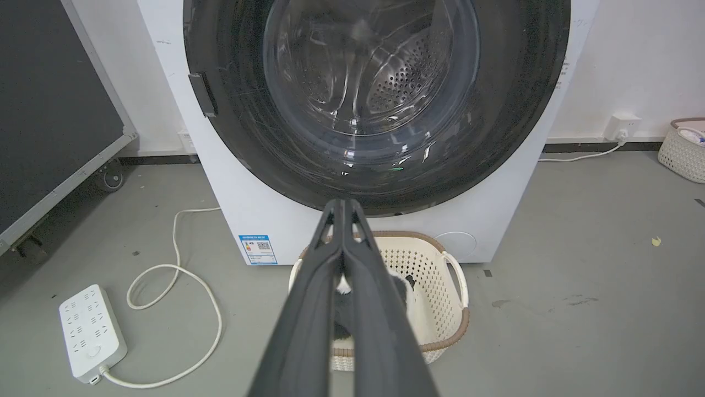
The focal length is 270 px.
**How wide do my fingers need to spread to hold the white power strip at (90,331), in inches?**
4.6 in

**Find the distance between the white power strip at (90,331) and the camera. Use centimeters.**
56.7 cm

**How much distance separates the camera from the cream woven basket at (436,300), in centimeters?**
53.2 cm

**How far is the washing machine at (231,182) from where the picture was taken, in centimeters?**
50.8 cm

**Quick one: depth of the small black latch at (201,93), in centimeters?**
36.2 cm

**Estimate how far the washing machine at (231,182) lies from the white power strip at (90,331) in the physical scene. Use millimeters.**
481 mm

